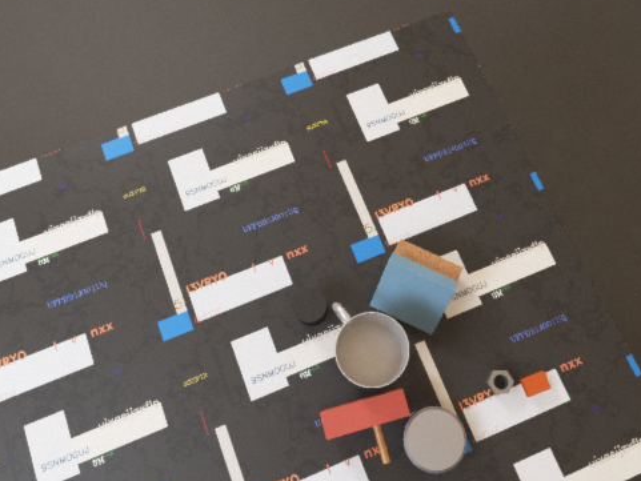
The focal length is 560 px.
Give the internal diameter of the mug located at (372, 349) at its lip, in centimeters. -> Roughly 9.1 cm
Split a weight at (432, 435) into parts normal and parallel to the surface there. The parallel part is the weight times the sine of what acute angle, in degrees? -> Roughly 0°
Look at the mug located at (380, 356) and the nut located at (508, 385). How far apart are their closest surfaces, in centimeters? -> Roughly 12.2 cm
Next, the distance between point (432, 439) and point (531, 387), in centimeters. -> Roughly 16.0 cm
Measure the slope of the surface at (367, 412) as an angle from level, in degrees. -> Roughly 0°
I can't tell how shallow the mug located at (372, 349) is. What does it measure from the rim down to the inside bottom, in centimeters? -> Roughly 10.7 cm
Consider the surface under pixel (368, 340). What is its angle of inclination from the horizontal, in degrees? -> Roughly 0°
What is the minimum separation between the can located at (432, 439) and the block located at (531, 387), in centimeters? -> Roughly 10.4 cm
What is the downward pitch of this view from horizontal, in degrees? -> Roughly 75°
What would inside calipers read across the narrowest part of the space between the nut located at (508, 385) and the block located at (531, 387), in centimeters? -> Roughly 1.3 cm
